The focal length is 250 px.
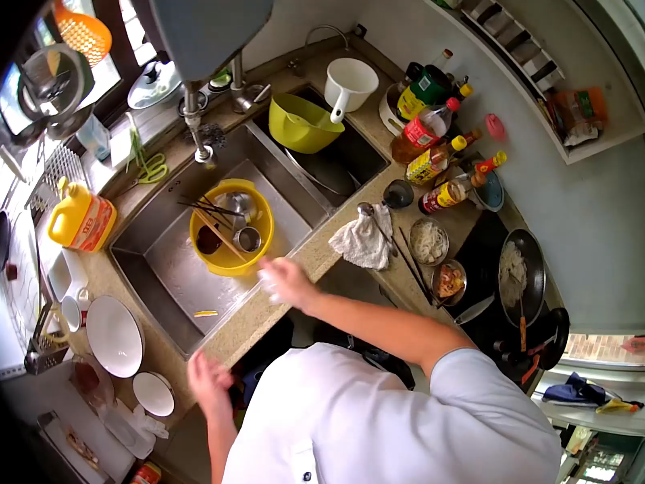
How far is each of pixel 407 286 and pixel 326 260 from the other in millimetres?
240

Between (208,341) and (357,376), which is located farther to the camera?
(208,341)

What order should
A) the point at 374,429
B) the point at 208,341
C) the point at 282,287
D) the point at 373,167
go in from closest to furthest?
the point at 374,429
the point at 282,287
the point at 208,341
the point at 373,167

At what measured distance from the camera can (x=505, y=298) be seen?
0.638 m

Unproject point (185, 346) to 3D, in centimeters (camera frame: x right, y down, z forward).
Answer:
(-39.7, 29.2, 57.8)

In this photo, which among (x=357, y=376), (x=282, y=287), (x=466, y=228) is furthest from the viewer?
(x=466, y=228)

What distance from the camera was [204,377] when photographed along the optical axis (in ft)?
1.212

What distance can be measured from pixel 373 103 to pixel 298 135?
0.998 ft

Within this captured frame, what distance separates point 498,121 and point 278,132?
0.657 m

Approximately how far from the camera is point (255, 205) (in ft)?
2.352

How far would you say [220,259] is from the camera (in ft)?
2.262

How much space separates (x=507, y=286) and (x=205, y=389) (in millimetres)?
880

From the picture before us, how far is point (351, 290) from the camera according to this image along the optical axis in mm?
1189

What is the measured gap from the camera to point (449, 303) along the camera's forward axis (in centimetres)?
64.9

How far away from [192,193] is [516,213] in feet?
3.849

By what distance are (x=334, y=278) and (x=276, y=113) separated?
2.732ft

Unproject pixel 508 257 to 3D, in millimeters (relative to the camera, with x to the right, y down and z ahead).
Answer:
(604, 54, 644)

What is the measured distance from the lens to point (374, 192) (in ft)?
2.213

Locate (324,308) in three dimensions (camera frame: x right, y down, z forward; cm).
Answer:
(0.2, 11.2, 40.9)

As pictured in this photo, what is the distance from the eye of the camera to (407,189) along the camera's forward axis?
656 millimetres

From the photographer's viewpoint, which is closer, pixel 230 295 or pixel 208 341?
pixel 208 341

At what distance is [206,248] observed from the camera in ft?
2.239

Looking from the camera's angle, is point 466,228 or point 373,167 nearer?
point 466,228
